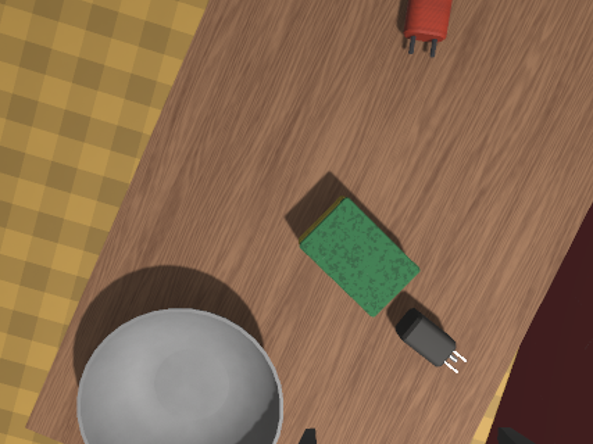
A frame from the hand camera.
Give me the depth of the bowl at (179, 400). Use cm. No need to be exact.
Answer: 42 cm.
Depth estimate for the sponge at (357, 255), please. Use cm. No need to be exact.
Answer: 38 cm.
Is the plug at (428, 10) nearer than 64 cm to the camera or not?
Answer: Yes.
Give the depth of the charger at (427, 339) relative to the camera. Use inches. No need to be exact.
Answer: 15 in.
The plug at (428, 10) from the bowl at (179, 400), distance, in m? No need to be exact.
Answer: 0.41 m.
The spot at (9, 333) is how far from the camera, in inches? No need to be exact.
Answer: 16 in.
